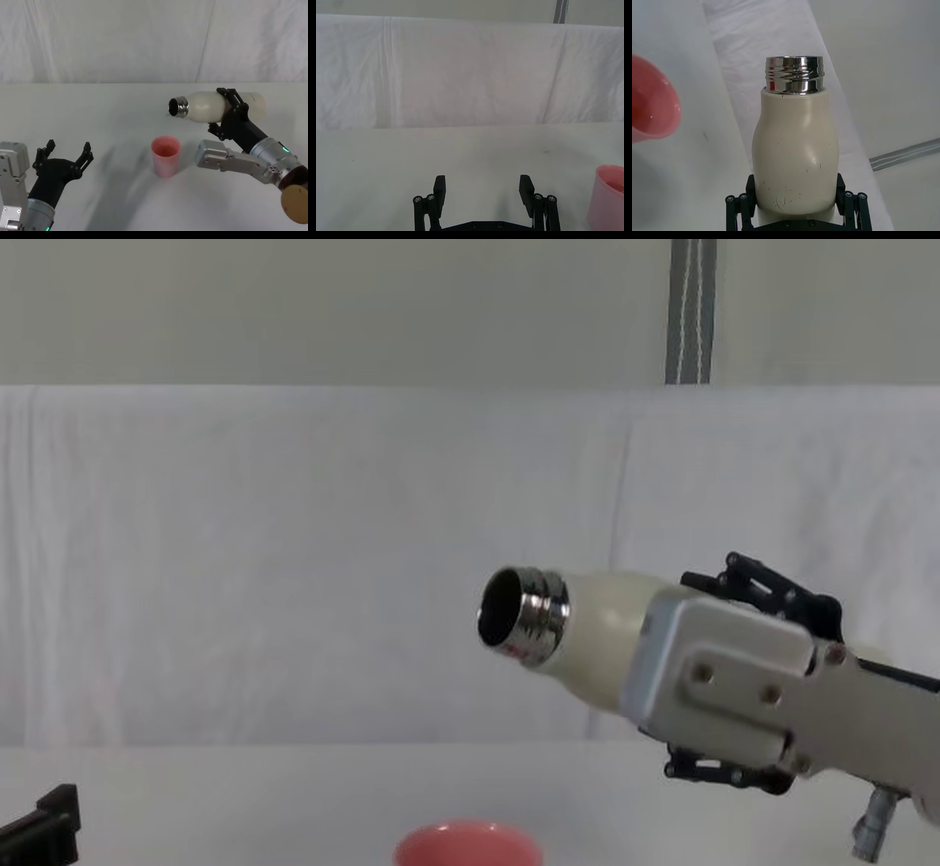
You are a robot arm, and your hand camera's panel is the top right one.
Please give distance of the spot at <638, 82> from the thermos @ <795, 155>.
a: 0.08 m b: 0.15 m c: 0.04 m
b
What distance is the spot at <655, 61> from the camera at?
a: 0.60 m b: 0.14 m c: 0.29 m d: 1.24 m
c
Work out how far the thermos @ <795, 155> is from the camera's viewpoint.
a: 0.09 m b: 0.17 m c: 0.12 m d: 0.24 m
c
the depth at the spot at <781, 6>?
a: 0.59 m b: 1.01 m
a
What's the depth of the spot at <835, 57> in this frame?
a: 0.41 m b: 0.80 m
b
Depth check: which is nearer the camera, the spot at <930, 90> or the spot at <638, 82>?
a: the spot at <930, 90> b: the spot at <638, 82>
b
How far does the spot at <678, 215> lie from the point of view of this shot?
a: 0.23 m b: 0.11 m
a
